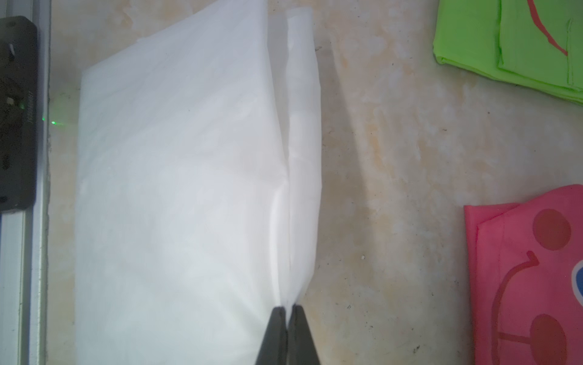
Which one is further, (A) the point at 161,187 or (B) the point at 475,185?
(B) the point at 475,185

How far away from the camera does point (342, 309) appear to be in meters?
0.192

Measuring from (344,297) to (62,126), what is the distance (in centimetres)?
30.0

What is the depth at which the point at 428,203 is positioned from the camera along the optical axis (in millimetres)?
207

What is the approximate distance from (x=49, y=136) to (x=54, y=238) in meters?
0.088

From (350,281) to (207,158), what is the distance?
0.164 metres

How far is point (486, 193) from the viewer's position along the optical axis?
0.209 metres

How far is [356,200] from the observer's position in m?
0.207

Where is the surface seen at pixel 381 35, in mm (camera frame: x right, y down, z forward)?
(108, -167, 235)

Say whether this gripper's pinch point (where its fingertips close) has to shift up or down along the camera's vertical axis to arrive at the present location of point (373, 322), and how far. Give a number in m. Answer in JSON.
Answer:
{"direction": "down", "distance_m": 0.063}

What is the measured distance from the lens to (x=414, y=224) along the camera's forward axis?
204mm

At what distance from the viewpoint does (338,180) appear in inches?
8.23

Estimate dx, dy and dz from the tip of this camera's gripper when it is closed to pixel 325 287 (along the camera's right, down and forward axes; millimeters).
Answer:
(35, 34, 99)

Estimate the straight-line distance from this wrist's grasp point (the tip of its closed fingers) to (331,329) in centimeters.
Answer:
12.3

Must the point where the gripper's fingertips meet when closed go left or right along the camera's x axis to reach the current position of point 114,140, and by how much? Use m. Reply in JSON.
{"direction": "left", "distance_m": 0.139}

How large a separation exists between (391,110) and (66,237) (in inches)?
13.27

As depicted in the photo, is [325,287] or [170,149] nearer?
[170,149]

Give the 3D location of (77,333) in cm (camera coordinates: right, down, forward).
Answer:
(-18.6, 11.6, 18.0)

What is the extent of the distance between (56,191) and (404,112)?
34.9 cm

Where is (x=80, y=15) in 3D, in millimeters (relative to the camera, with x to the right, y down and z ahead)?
(-230, -183, 227)

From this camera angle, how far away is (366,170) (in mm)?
212

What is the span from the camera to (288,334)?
79mm

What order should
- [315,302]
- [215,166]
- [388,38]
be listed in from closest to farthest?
[215,166] → [315,302] → [388,38]

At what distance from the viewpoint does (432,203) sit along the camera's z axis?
8.17 inches

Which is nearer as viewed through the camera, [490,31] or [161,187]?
[161,187]

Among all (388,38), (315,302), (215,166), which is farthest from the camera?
(388,38)

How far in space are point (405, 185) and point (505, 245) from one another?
99 mm
